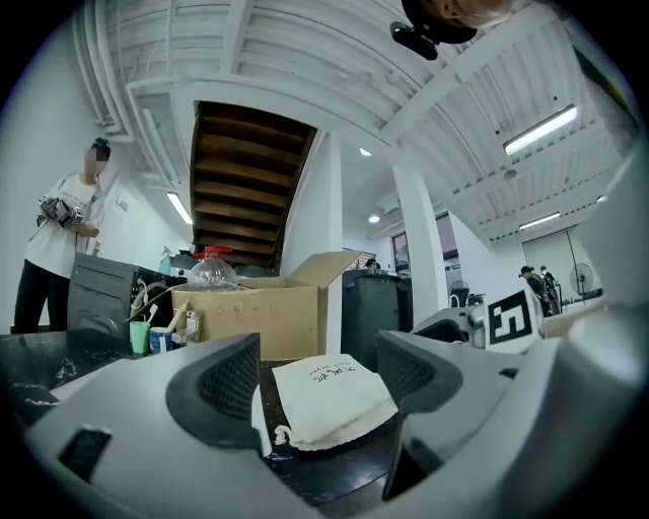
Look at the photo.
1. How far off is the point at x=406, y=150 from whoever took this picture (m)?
1.53 m
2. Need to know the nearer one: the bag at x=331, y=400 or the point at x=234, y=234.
the bag at x=331, y=400
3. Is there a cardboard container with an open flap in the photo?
Yes, there is a cardboard container with an open flap.
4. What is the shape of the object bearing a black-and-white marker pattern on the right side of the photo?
A cube
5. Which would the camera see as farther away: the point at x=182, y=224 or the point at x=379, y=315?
the point at x=182, y=224
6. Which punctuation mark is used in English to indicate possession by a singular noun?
The apostrophe
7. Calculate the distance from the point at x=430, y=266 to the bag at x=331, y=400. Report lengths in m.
1.31 m
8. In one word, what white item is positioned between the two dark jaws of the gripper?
Bag
